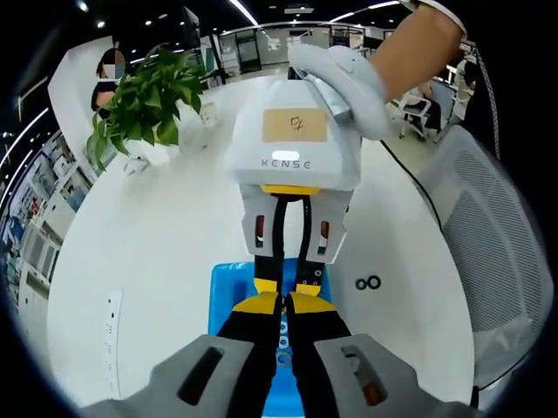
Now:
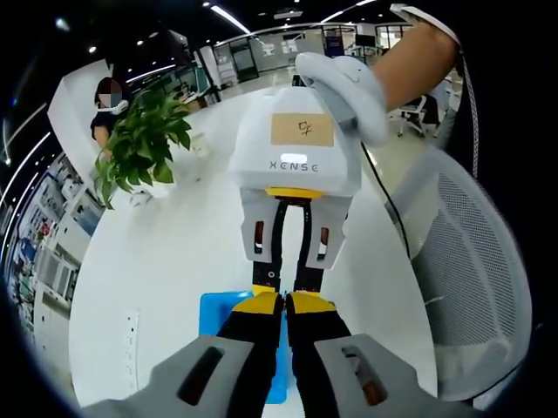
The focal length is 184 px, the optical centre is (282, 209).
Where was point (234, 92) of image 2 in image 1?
[236, 80]
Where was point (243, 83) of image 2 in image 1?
[245, 74]
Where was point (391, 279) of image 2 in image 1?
[427, 252]
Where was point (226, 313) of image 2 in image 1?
[241, 292]
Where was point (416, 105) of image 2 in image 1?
[420, 109]
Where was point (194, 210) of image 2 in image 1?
[200, 175]
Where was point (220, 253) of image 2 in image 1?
[232, 220]
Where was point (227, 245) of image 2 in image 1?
[242, 210]
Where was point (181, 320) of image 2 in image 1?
[177, 303]
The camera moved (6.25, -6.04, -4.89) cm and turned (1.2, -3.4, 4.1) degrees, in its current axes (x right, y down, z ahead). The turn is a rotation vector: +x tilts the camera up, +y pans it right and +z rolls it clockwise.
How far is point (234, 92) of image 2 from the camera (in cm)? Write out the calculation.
In image 1: (236, 80)
Lens distortion: too large to triangulate
Estimated depth ≈ 387.6 cm
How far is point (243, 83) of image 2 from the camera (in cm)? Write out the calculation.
In image 1: (245, 74)
Lens distortion: too large to triangulate
Estimated depth ≈ 453.5 cm
